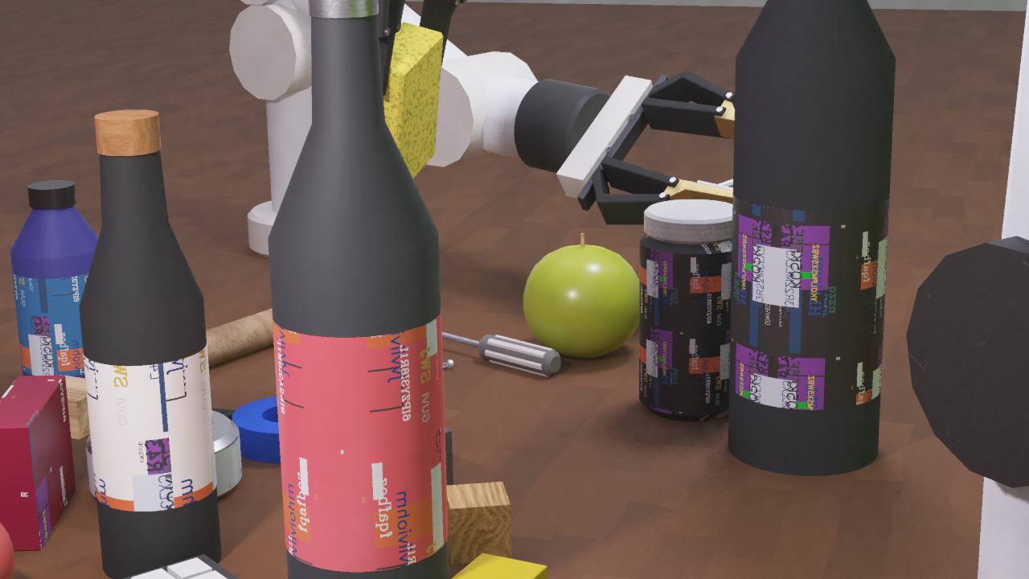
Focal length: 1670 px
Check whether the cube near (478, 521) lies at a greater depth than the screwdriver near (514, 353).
no

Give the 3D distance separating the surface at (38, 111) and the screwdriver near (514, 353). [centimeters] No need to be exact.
128cm

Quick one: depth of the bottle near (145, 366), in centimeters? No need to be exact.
80cm

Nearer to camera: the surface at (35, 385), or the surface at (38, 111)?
the surface at (35, 385)

